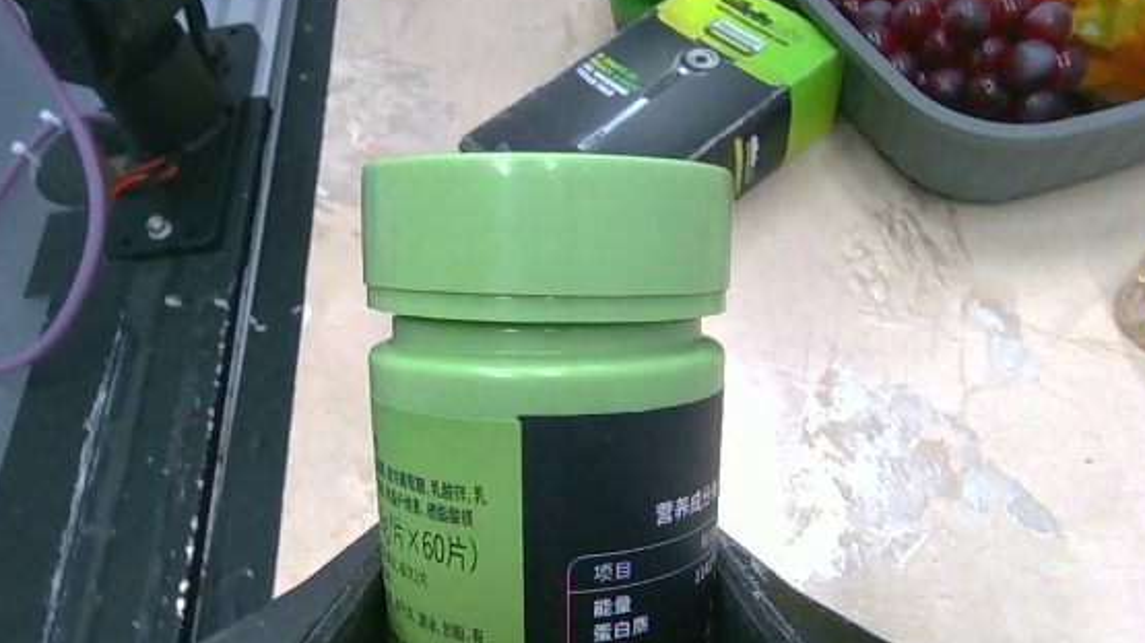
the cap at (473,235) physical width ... 1.7 centimeters
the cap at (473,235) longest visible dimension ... 4.5 centimeters
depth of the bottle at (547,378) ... 9.0 centimeters
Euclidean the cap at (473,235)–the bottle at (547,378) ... 1.7 centimeters
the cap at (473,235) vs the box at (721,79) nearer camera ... the cap
